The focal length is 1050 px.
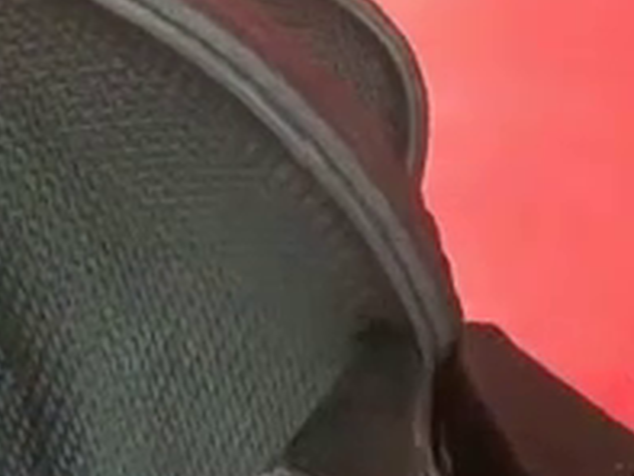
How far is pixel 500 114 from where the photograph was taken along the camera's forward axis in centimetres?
22.0

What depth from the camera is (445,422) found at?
0.301ft

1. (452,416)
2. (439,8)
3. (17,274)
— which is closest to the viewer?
(452,416)

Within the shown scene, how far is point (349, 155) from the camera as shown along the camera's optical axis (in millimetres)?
102

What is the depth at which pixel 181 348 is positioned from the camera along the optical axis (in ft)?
0.39

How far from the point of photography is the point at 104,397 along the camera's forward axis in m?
0.12

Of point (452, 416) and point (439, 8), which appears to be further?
point (439, 8)

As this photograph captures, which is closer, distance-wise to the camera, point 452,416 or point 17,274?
point 452,416

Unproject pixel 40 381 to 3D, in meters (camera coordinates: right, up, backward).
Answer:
(-0.031, -0.016, -0.120)

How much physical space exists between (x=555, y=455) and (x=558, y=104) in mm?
158

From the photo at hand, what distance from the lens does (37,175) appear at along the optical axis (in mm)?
113

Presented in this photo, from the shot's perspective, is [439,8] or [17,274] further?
[439,8]

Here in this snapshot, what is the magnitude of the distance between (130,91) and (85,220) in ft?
0.05

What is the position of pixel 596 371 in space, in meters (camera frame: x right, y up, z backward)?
(0.066, -0.031, -0.247)

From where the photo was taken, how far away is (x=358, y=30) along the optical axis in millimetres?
195

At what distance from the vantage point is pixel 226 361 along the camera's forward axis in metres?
0.12

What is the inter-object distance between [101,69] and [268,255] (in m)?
0.03

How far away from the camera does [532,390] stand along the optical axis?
88 mm

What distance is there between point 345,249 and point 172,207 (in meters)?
0.02

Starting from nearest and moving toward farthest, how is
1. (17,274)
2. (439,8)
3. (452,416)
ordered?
(452,416) → (17,274) → (439,8)

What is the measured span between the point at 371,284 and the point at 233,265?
16mm

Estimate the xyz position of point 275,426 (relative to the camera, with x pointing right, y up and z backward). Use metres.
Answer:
(-0.005, -0.021, -0.121)
